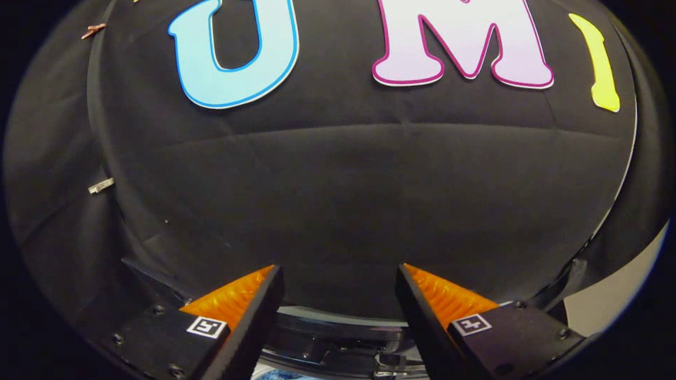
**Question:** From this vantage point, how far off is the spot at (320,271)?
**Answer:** 21.2 in.

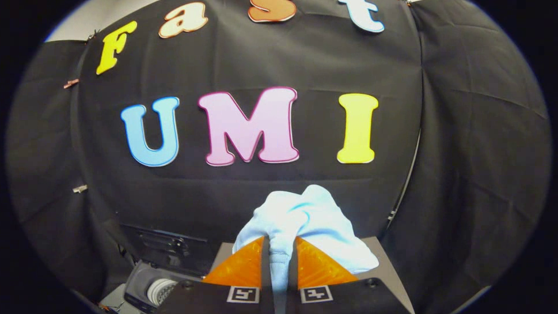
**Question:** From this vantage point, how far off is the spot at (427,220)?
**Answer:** 23.8 in.

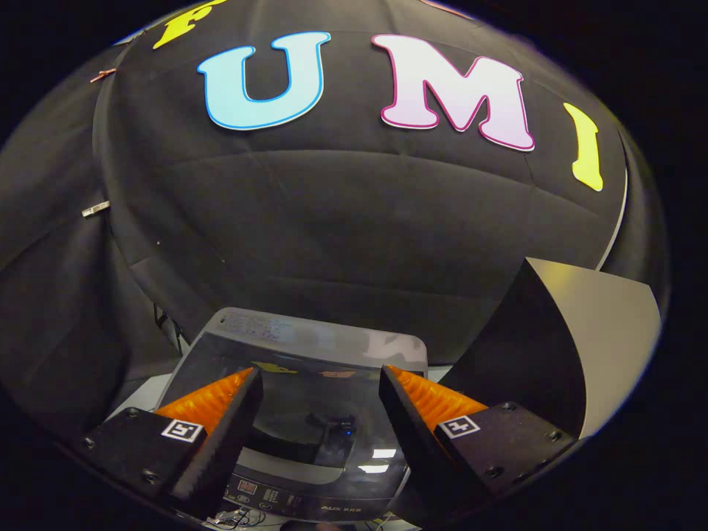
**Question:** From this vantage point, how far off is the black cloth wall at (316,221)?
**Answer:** 20.6 in.

